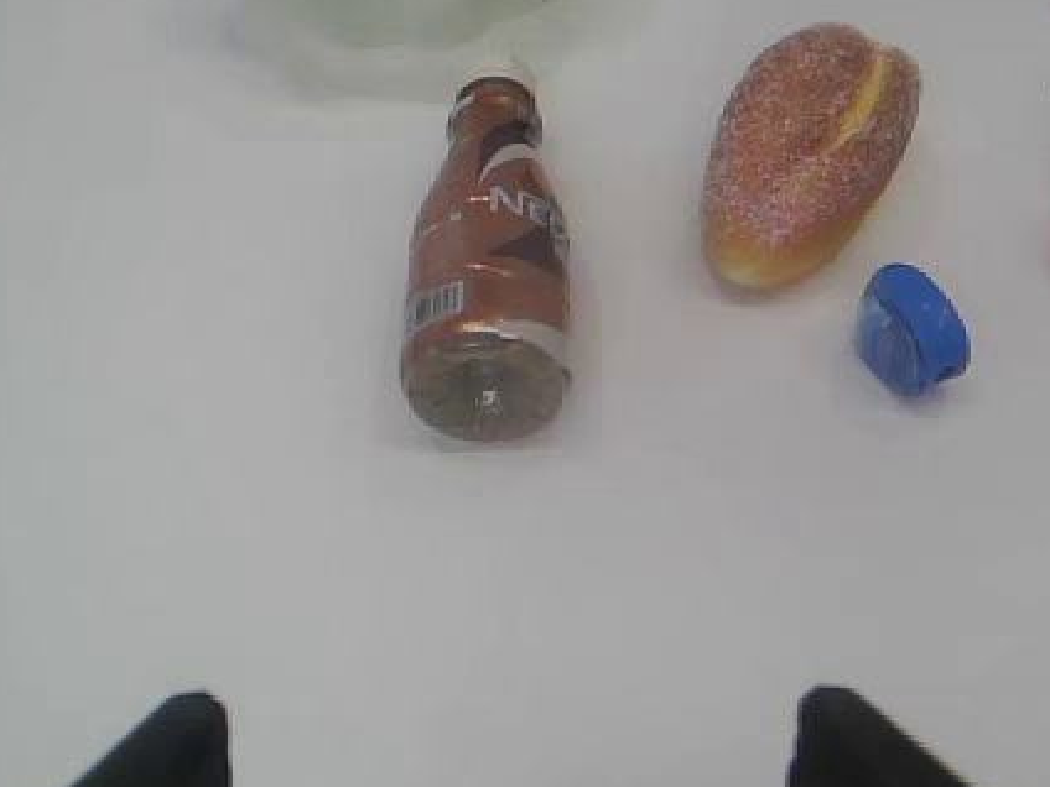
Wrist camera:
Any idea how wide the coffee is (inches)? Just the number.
2
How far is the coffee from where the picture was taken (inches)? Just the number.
15
